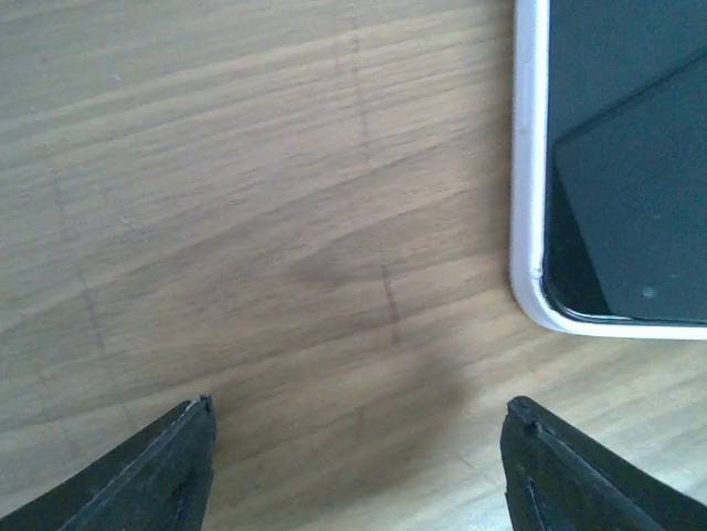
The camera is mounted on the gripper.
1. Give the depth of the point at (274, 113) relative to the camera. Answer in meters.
0.11m
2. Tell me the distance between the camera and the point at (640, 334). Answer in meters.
0.10m
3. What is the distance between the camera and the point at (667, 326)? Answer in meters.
0.10m
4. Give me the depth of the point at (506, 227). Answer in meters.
0.11m
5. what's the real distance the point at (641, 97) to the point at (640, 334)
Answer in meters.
0.06m
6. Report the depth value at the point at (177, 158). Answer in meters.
0.10m
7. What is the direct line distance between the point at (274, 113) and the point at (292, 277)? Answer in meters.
0.04m
